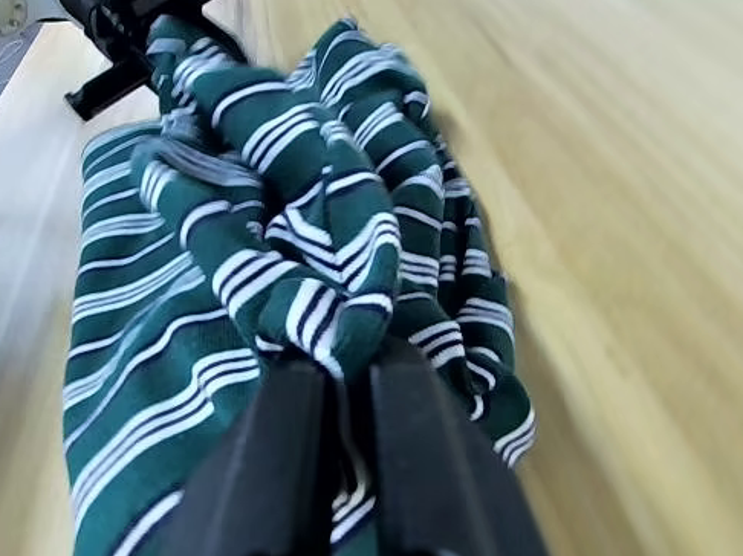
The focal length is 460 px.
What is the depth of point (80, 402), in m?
0.134
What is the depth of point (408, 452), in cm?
6.4
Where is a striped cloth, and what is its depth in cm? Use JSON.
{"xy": [292, 216], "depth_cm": 13.0}
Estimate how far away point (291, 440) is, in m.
0.066
